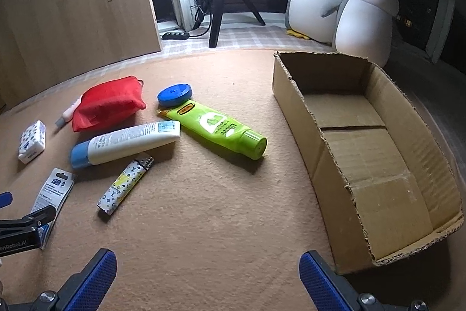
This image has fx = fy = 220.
Q: Please estimate how far the blue cap seen at [80, 155] lies from the green tube seen at [216, 129]. Answer in inches. Leave out the unit.
A: 7
Q: Depth estimate for the blue round lid, please. Answer in inches. Leave out the unit.
A: 11
Q: Do you know how wide the blue round lid is (inches)? Leave out the unit.
A: 2
